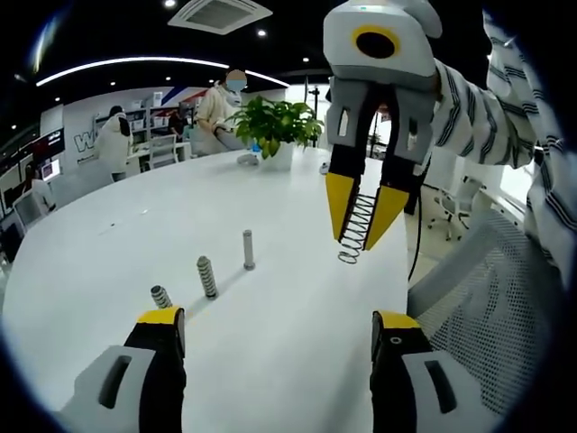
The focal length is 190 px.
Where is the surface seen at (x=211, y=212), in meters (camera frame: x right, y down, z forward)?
(-0.166, -0.030, 0.417)

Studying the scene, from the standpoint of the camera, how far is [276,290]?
0.23m

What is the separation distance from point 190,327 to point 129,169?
296.4 centimetres

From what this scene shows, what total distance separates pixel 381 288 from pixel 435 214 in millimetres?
3613

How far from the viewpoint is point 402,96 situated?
0.09 meters

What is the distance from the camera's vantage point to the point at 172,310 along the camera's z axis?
0.09 meters

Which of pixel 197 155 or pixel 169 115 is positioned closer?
pixel 197 155

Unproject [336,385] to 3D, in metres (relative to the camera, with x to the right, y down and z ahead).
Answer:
(0.048, 0.145, 0.122)

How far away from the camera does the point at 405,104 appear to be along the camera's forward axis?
94mm

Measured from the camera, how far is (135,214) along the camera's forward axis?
39.4cm

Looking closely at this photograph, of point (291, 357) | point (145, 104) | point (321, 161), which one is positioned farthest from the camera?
point (145, 104)

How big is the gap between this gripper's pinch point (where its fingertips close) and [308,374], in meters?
0.08

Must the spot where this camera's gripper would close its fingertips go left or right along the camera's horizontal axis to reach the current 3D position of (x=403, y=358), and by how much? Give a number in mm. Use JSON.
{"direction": "right", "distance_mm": 46}

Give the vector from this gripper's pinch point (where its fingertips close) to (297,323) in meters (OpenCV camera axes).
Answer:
(0.012, 0.048, 0.072)

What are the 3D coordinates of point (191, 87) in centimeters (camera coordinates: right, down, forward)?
(-294.5, -443.1, 439.6)

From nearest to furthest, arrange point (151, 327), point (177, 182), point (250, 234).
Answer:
point (151, 327)
point (250, 234)
point (177, 182)

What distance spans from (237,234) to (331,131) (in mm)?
259

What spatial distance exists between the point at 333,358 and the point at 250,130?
30.15 inches

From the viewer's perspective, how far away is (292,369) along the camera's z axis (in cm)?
13.9

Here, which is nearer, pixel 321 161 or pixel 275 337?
pixel 275 337

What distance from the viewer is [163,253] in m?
0.27

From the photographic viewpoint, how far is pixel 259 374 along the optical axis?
0.434 feet

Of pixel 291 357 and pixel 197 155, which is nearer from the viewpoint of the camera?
pixel 291 357

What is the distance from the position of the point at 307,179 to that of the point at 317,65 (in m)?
5.49

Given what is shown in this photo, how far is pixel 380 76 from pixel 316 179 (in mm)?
622

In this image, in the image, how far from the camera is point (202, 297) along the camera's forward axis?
20.9 centimetres

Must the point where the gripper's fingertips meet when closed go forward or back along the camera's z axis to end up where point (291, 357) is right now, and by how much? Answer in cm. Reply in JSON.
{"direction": "forward", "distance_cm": 3.5}
